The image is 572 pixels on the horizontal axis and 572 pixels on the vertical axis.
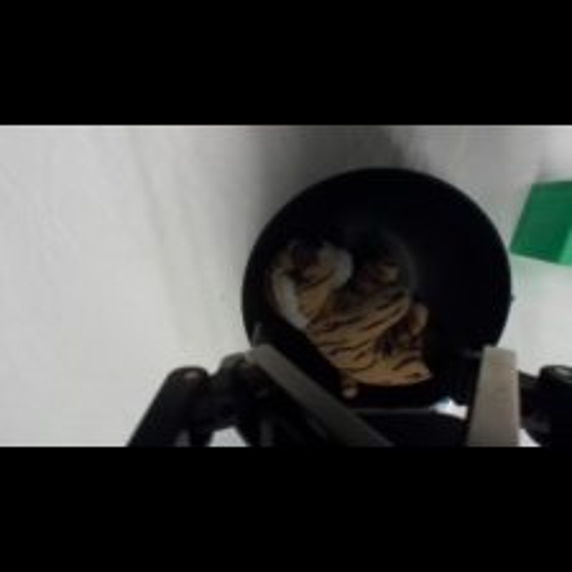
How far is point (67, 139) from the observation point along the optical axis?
0.810 feet

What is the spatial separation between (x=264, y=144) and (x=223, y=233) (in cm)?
7.8

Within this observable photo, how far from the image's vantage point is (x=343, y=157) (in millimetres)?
241

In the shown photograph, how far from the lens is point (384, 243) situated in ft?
0.834

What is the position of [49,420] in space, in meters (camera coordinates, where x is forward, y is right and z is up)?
(0.313, -0.241, -0.133)

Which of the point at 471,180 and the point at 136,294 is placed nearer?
the point at 471,180

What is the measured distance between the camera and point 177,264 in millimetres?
268

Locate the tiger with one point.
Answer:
(351,320)

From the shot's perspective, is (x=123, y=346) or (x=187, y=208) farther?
(x=123, y=346)

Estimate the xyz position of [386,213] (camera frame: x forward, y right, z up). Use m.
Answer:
(0.243, 0.079, 0.061)

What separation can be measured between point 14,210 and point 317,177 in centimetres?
25.9

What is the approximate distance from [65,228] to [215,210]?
133 mm

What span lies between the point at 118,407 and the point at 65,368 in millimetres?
63

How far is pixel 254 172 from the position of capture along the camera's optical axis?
0.247 metres

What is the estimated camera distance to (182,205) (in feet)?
0.839

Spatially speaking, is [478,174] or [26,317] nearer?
[478,174]

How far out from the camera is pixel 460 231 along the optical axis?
0.702ft

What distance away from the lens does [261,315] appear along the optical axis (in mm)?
229
